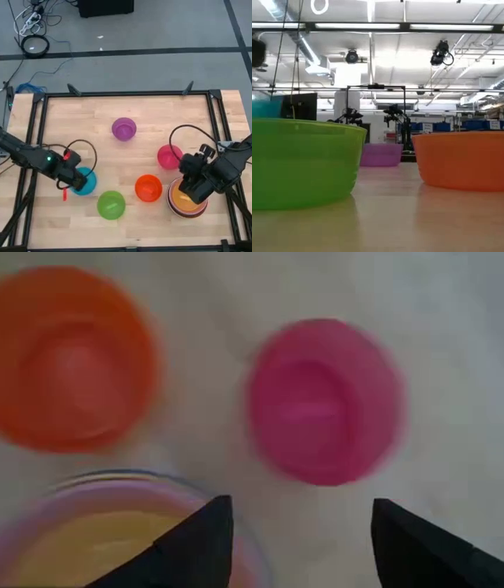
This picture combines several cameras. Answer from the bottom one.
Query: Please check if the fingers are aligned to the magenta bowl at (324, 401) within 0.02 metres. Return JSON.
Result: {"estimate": false}
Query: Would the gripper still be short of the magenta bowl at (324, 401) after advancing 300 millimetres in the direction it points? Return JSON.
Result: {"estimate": false}
